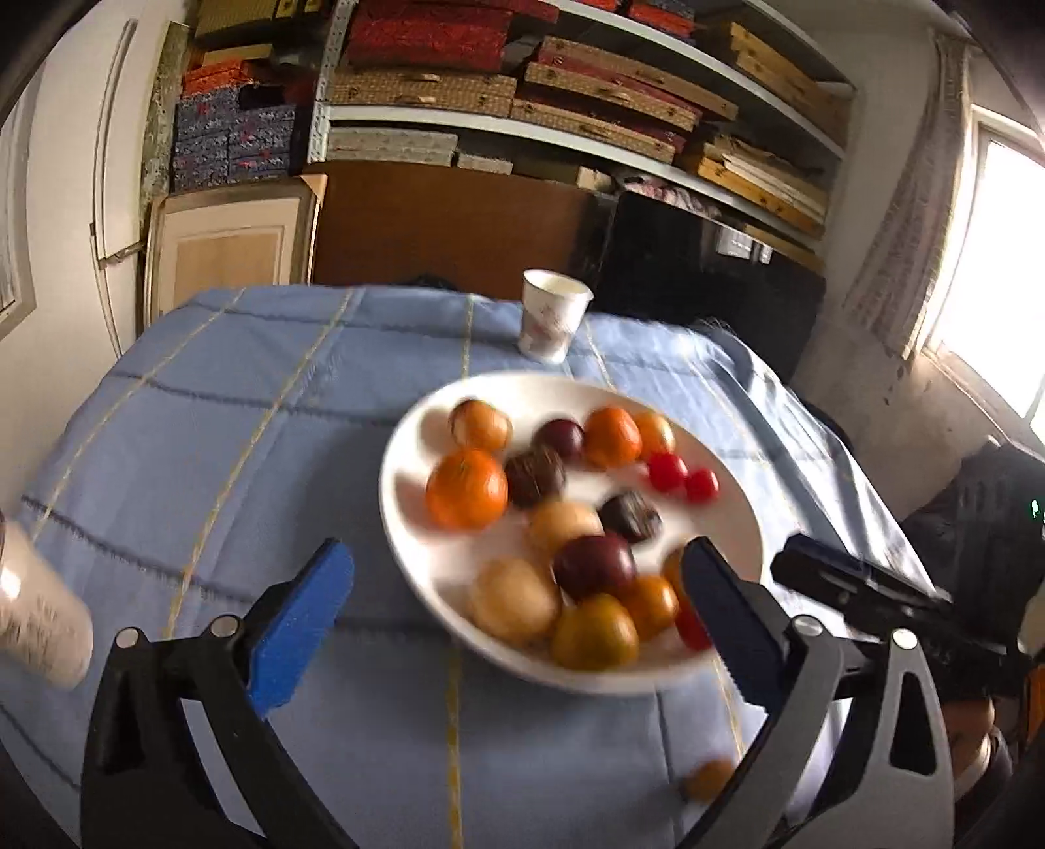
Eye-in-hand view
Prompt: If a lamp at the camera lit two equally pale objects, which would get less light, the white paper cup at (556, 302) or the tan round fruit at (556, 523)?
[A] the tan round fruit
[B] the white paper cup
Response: [B] the white paper cup

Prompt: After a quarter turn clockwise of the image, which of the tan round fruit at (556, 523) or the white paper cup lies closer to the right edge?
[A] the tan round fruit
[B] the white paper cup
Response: [B] the white paper cup

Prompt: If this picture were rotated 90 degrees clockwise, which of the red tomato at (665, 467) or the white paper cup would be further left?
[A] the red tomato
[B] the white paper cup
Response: [A] the red tomato

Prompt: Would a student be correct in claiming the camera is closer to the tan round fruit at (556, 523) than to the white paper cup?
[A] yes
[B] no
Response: [A] yes

